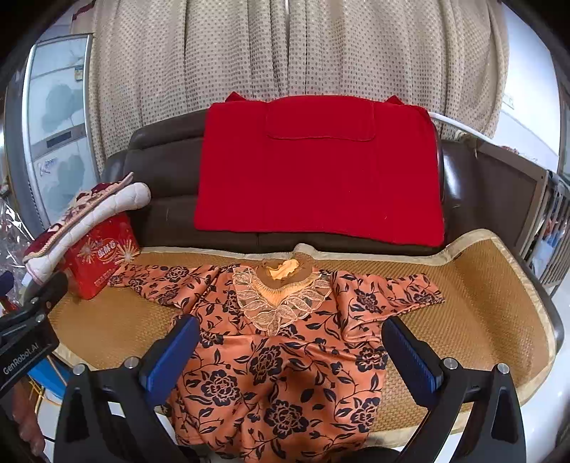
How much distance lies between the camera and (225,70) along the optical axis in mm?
757

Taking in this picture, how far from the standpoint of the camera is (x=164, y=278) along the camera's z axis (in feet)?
1.83

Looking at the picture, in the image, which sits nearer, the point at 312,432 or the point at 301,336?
the point at 312,432

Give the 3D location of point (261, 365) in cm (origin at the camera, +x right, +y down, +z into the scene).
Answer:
(-4.4, 19.9, 33.6)

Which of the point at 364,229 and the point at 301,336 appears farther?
the point at 364,229

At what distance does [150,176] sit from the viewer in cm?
80.1

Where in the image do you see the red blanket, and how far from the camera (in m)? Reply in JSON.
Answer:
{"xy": [321, 171], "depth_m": 0.697}

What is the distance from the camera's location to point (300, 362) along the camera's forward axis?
322mm

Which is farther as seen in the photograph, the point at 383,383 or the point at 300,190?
the point at 300,190

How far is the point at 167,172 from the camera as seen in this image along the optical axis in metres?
0.79

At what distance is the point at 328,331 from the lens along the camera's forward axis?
416 mm

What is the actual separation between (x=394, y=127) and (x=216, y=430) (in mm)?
987

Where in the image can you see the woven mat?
(492,285)

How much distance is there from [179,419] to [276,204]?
2.198 ft

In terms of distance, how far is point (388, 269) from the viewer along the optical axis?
23.56 inches

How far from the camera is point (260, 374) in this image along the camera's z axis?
1.046 ft

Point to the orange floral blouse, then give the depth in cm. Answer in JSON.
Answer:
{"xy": [285, 342], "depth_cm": 36.2}

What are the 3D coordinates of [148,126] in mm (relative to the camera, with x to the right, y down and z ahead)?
(-698, -615, 809)

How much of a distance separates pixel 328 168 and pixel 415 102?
682 millimetres

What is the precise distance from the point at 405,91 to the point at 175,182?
114.2cm
